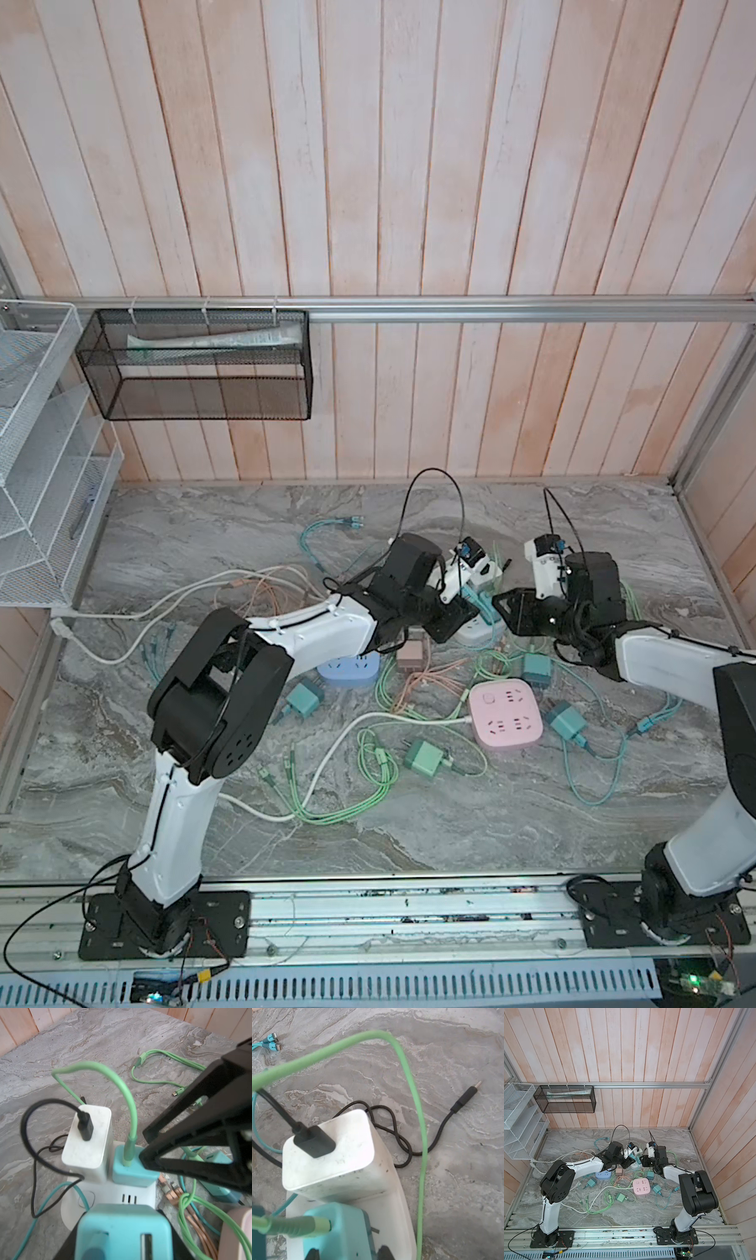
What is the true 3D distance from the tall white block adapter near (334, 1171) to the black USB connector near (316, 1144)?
15 millimeters
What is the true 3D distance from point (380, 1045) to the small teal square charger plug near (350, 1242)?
211 millimeters
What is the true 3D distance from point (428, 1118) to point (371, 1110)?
56 millimeters
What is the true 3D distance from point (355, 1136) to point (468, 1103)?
125 millimeters
